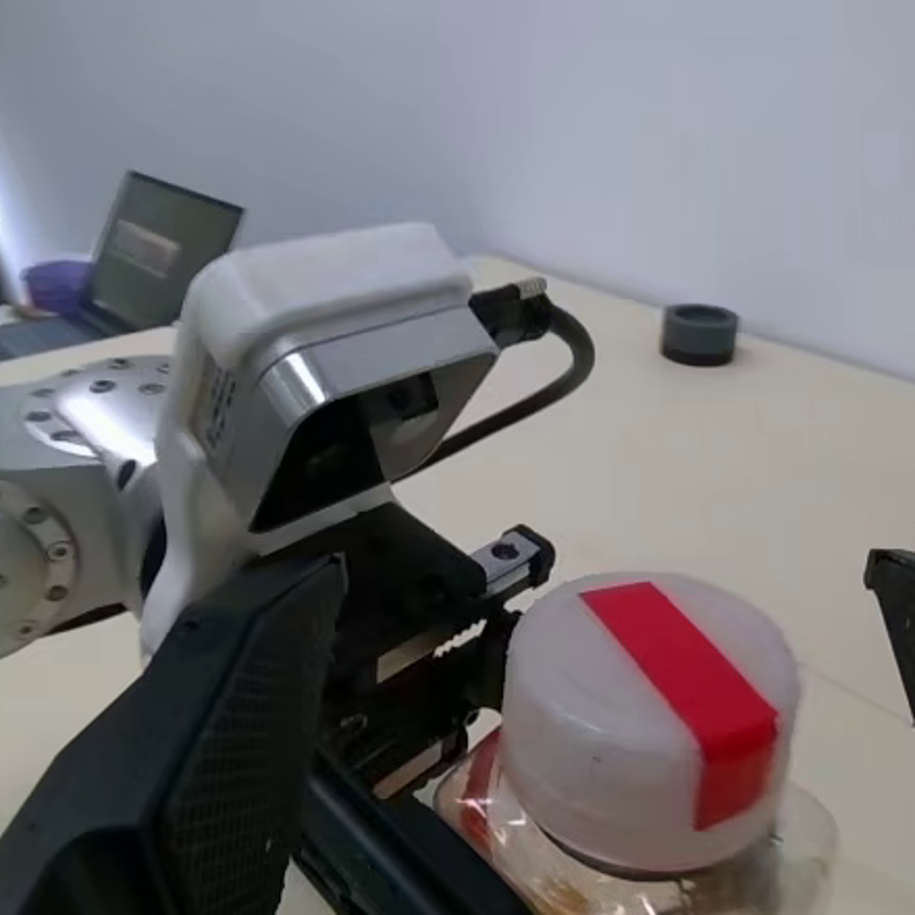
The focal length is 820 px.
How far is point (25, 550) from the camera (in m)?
0.193
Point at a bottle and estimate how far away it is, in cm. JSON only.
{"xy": [629, 799], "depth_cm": 9.1}
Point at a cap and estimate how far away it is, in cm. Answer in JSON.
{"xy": [651, 695], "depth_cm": 9.3}
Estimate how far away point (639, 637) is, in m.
0.101
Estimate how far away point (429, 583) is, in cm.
17.3
